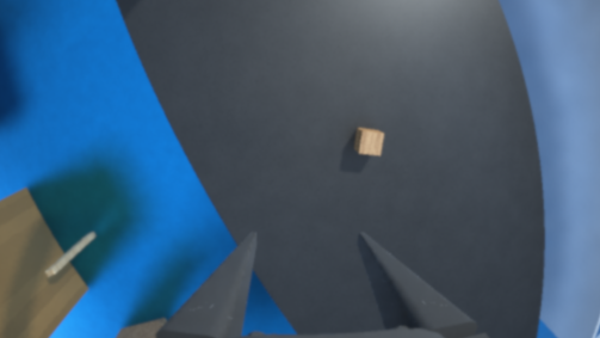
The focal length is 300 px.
Prompt: Give the depth of the cube seen at x=369, y=141 relative to the camera. I need it in inches. Answer in JSON.
Response: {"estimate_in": 17.2}

Prompt: Give the depth of the surface at x=57, y=176 relative to the camera. I need it in inches. Answer in JSON.
Response: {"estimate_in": 54.2}

Prompt: Give the depth of the surface at x=117, y=135 relative to the camera. I need it in inches. Answer in JSON.
Response: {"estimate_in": 52.8}

